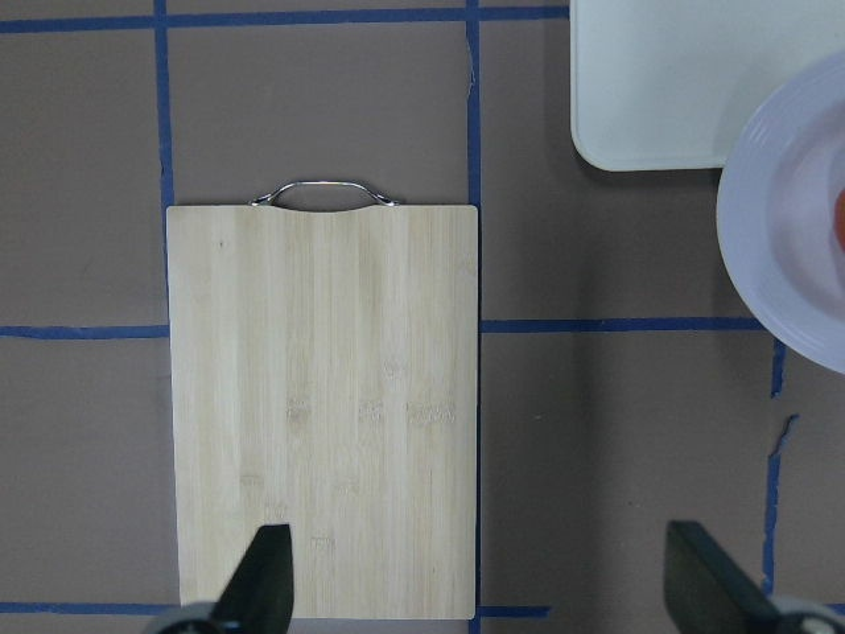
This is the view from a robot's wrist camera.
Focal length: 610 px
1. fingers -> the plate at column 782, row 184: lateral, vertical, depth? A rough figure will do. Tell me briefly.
Estimate: 0.23 m right, 0.12 m up and 0.28 m forward.
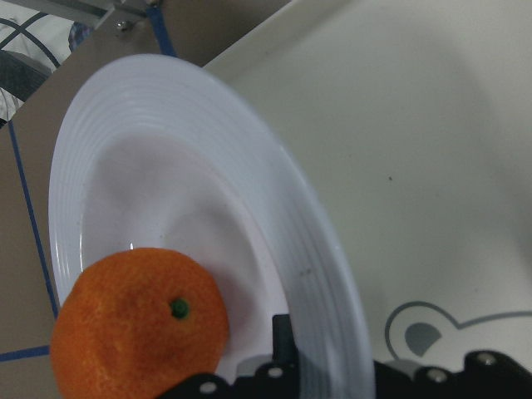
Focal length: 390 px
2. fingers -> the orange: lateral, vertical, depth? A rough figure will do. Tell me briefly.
Estimate: 0.06 m left, 0.02 m up and 0.02 m back.
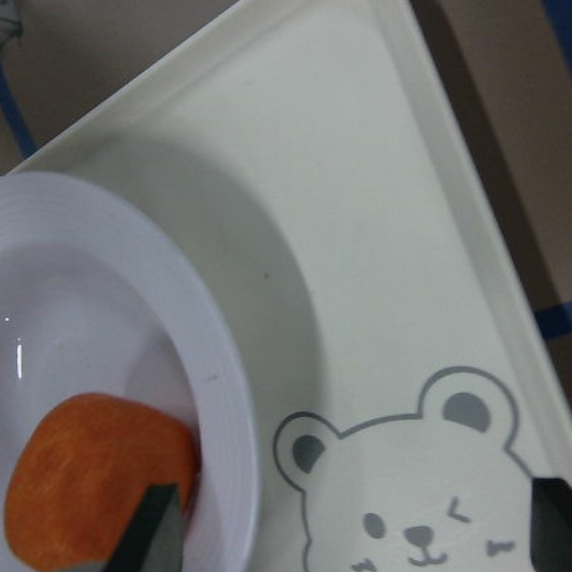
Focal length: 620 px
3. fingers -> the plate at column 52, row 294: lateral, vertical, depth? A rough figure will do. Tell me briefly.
Estimate: 0.13 m left, 0.03 m up and 0.13 m forward.
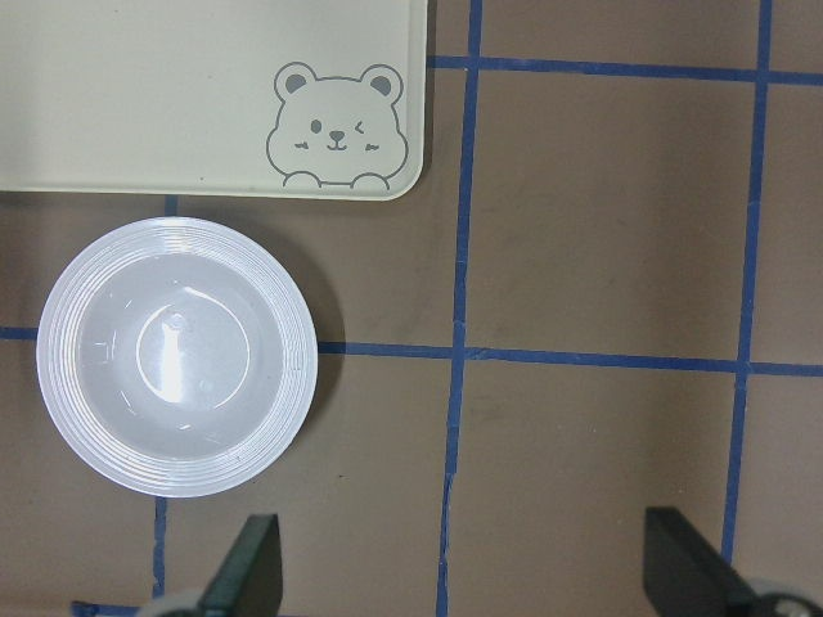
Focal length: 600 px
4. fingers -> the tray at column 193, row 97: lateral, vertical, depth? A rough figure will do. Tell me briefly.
Estimate: 0.19 m left, 0.19 m up and 0.35 m forward.
